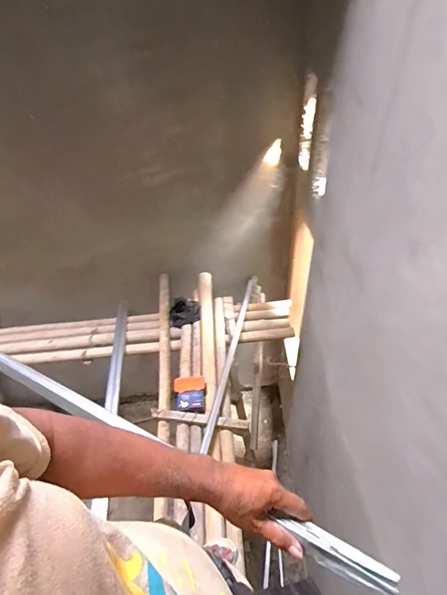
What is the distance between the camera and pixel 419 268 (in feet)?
2.445

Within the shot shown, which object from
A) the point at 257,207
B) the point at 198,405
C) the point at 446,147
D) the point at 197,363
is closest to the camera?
the point at 446,147

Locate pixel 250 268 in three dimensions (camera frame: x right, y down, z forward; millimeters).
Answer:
(205, -214, 2609)

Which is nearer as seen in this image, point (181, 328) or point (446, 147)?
point (446, 147)

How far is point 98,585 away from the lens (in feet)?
0.680

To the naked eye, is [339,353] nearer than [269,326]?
Yes

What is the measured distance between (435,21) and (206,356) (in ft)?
5.135

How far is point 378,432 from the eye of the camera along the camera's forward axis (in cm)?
101.5

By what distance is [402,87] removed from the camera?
2.846ft

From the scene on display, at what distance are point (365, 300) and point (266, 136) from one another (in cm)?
139.2

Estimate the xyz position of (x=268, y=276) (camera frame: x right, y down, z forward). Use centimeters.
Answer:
(33.3, -15.6, 258.4)

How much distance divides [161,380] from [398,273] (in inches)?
51.80

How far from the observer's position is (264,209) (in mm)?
2307

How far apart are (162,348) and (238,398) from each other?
538 mm

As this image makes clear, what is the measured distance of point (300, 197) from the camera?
2134mm

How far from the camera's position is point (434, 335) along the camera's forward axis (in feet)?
2.363

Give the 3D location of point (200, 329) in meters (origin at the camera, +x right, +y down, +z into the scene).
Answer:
(-0.136, 0.192, 2.073)

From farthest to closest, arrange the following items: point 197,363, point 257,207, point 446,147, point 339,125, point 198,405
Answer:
point 257,207
point 197,363
point 198,405
point 339,125
point 446,147

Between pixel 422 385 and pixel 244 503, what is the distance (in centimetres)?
53.2

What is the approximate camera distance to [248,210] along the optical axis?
2.346 metres

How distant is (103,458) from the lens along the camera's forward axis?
413 mm

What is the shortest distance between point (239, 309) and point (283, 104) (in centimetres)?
122.0

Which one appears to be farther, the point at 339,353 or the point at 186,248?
the point at 186,248
